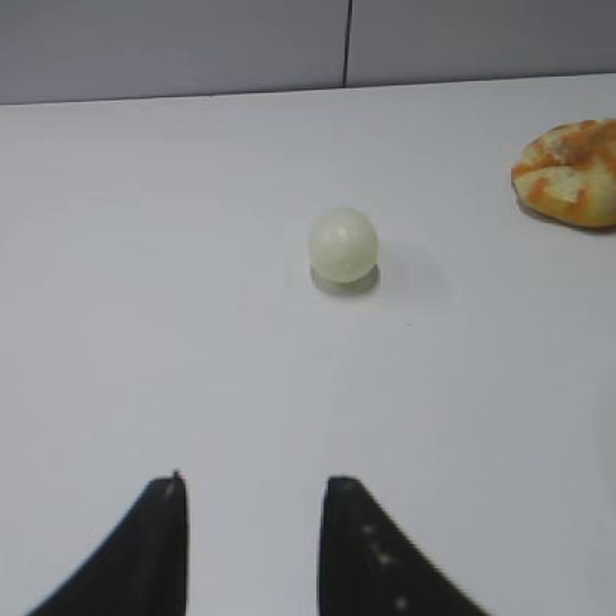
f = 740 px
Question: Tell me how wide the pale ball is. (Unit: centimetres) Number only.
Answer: 4.2

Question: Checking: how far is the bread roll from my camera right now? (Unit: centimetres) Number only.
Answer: 48.3

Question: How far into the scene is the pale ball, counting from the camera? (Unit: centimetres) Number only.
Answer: 44.8

